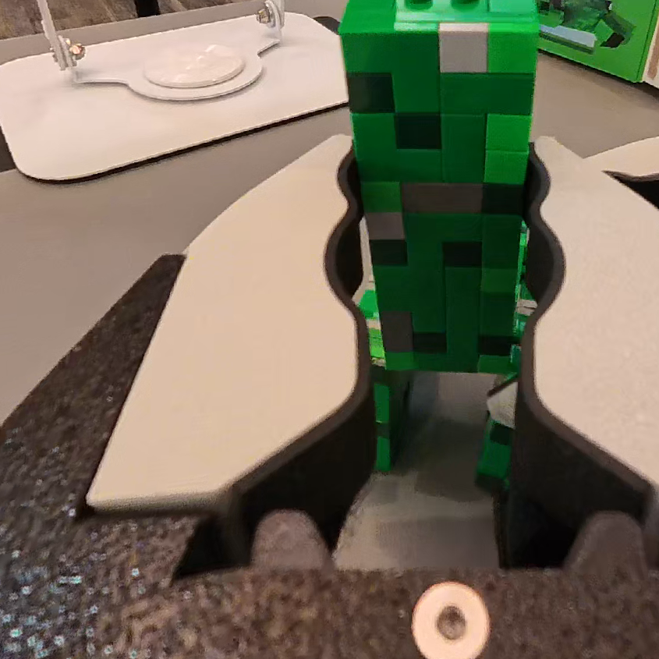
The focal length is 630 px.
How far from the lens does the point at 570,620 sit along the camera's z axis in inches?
2.11

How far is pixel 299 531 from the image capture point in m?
0.07

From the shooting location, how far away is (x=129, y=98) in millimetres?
391

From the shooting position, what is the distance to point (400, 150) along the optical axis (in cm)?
11.0

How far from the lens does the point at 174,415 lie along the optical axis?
3.07 inches

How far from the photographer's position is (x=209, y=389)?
0.08m

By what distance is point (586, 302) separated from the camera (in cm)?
8.2

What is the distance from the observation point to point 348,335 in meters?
0.08

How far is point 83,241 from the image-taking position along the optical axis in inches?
12.10
